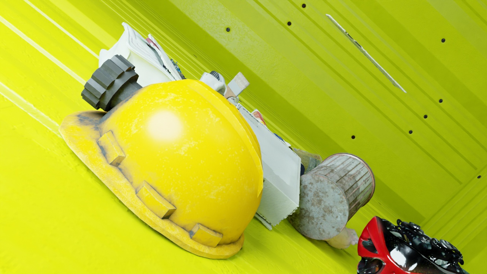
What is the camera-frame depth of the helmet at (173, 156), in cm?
41.3
